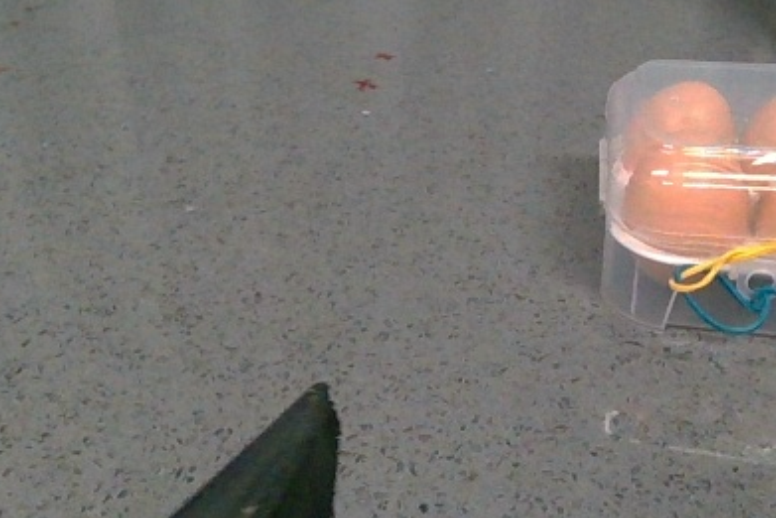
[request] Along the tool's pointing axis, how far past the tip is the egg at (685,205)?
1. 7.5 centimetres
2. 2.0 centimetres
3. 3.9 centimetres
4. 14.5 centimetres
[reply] 4
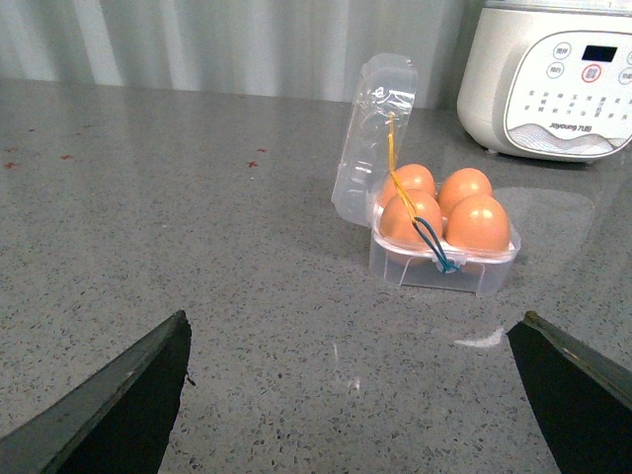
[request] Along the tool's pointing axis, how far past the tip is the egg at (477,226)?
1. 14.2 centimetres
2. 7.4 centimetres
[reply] 1
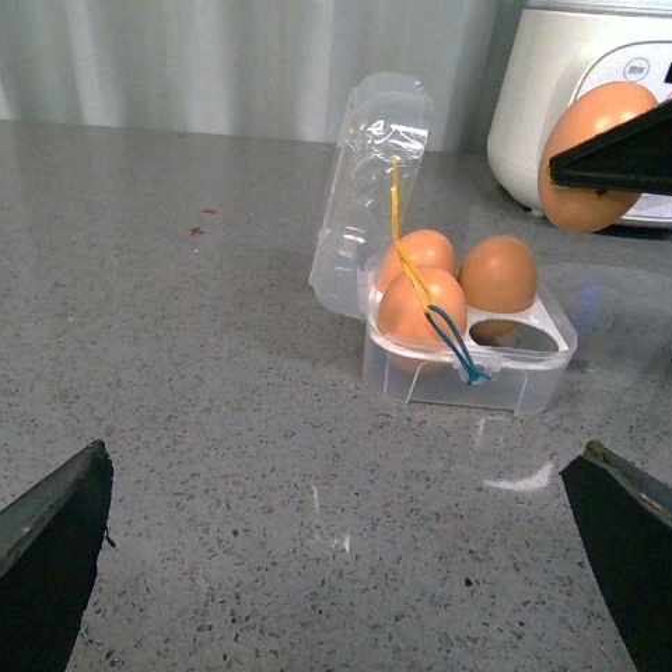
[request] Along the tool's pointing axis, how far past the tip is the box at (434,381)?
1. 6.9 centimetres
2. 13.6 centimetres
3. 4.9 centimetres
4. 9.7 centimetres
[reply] 2
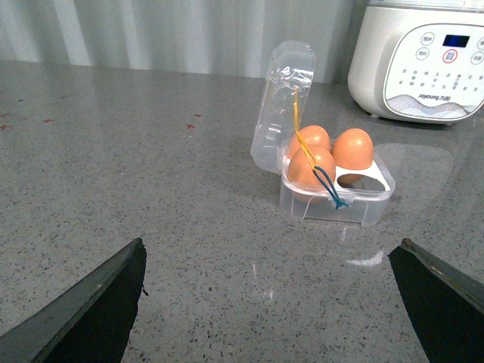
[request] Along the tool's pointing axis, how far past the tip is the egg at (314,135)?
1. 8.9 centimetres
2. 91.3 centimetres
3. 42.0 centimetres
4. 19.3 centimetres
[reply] 4
